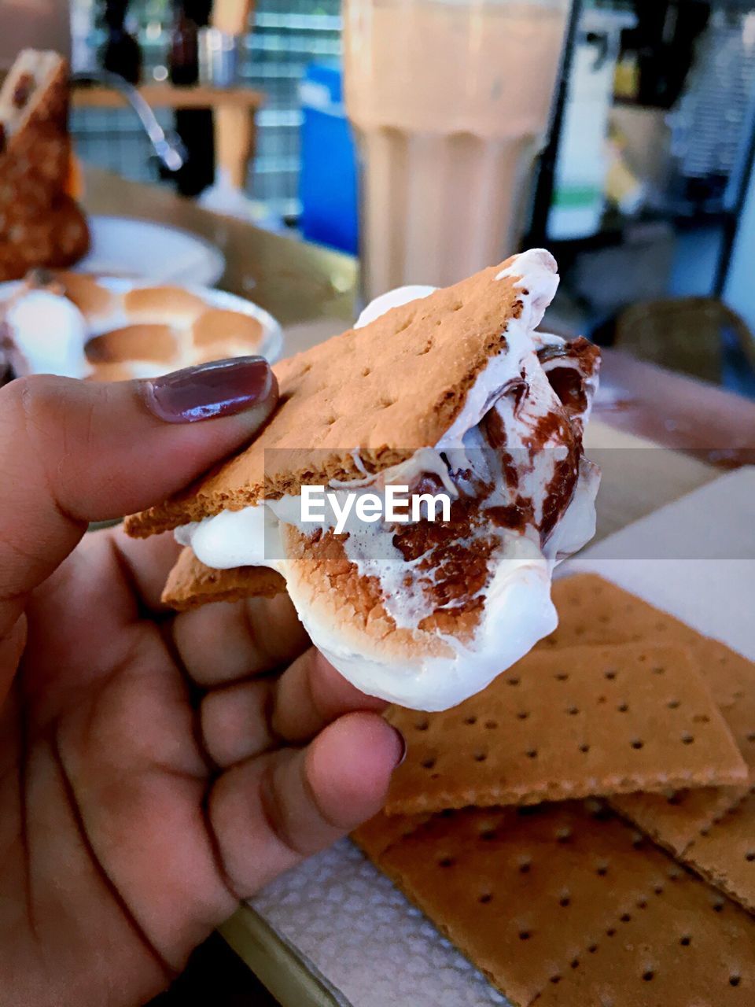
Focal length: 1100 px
Question: What depth would a depth sensor at the camera report for the graham cracker seen at (362, 398)?
Answer: 14.8 centimeters.

Question: Tell me the distance from the camera to the toasted marshmallow seen at (485, 547).
Answer: 15.5 centimeters.

Question: Along the viewing direction, how far away is the square graham cracker seen at (567, 734)?
Answer: 19.8 centimeters.

Question: What's the 3D distance the graham cracker seen at (362, 398) to the square graham cracker seen at (567, 734)?
Answer: 8.3 centimeters.

Question: Distance of the spot at (454, 853) from the lens?
Answer: 18.0 centimeters.

Question: Which is closest to the camera between the spot at (287, 523) and the spot at (683, 709)?
Answer: The spot at (287, 523).

